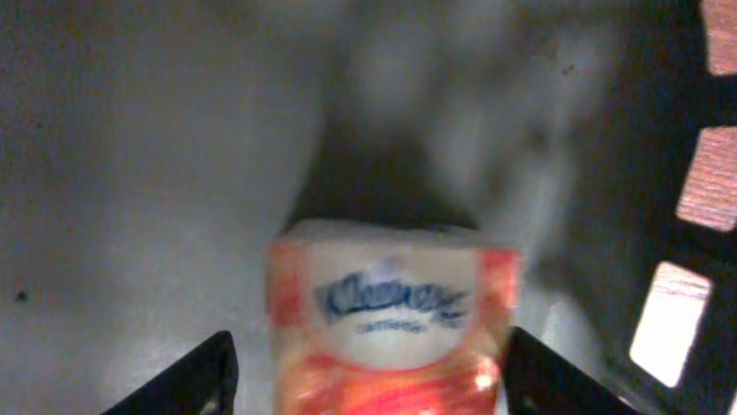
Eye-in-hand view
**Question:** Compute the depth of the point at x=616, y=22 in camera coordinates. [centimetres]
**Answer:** ~9.2 centimetres

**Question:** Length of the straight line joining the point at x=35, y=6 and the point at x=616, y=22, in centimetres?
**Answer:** ~12.9 centimetres

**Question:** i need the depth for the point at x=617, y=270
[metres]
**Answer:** ~0.101 metres

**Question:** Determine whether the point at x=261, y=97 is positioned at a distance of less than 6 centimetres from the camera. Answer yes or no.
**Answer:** No

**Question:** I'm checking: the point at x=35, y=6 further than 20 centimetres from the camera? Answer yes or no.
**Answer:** No

